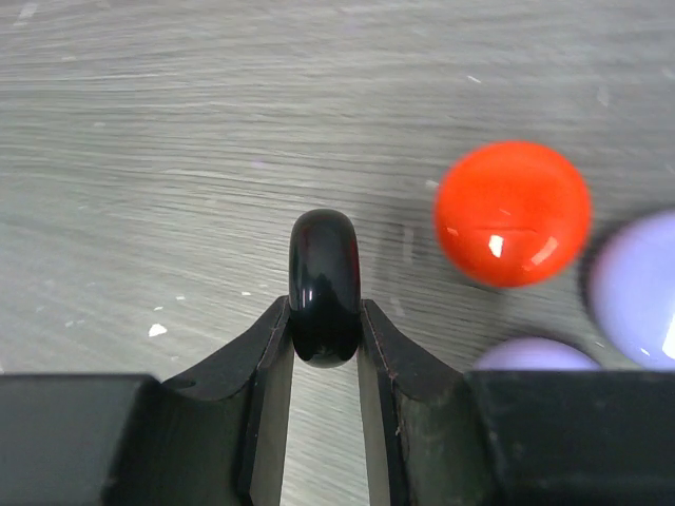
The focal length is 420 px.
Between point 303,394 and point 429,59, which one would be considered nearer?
point 429,59

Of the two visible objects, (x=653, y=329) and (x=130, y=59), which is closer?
(x=653, y=329)

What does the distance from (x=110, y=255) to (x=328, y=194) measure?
0.497ft

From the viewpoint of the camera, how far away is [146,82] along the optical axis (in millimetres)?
232

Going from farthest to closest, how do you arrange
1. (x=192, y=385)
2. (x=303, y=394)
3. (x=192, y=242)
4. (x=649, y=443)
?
(x=192, y=242)
(x=303, y=394)
(x=192, y=385)
(x=649, y=443)

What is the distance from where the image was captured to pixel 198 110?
21.5 centimetres

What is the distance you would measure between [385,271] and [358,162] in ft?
0.15

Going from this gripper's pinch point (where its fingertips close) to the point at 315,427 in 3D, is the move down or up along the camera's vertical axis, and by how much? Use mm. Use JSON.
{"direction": "down", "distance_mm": 60}

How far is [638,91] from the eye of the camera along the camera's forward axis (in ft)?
0.43

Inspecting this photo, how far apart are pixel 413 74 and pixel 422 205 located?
0.05m

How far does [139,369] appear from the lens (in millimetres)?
241

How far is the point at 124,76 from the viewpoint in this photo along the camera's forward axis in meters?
0.24

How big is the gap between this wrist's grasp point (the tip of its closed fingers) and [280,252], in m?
0.05

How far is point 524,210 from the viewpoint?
0.13m

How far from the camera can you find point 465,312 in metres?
0.16

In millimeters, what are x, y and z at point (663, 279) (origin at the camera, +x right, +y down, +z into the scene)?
(92, 6, 114)

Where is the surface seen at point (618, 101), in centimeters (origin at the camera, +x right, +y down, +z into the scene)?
(9.4, -5.1, 13.4)

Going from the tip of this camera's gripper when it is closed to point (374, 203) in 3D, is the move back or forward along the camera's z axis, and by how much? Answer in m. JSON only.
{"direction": "forward", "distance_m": 0.023}

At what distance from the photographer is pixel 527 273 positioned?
13.1cm

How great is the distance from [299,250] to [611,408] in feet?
0.30

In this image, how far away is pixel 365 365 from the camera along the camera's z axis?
10.3cm

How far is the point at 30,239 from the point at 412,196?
274 mm

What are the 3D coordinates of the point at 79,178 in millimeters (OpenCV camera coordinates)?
(-160, -50, 261)

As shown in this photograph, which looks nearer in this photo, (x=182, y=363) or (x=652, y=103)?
(x=652, y=103)

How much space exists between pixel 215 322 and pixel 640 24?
0.21m

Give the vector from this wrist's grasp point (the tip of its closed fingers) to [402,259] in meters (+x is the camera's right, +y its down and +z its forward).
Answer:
(0.031, -0.017, 0.019)

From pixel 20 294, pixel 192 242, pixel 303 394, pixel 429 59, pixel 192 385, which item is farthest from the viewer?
pixel 20 294
